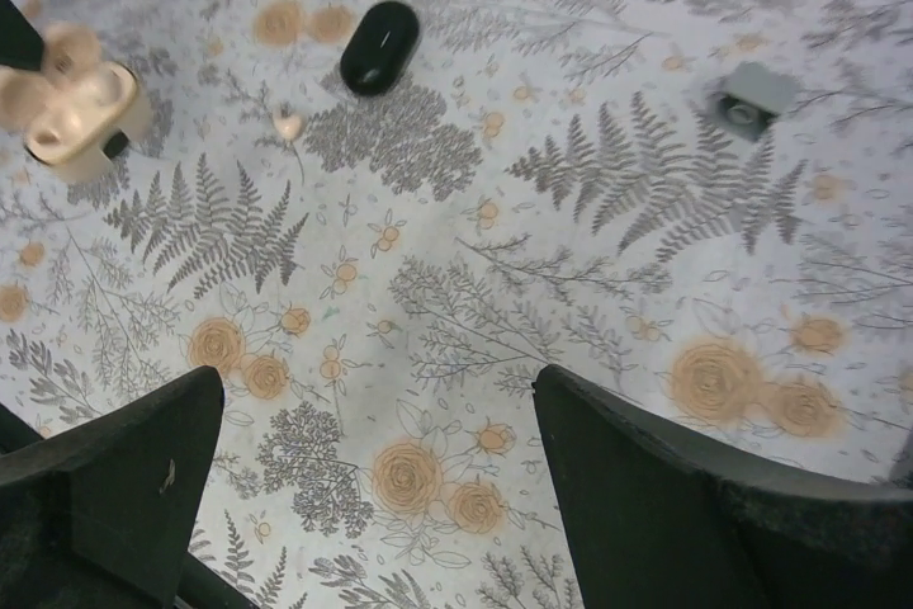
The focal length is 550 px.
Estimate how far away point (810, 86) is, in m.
0.303
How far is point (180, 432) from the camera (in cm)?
11.9
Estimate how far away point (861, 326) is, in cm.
27.5
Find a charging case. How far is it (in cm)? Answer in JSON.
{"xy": [77, 107], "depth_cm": 22.2}
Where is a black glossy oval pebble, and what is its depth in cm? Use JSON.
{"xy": [384, 38], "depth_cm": 34.6}
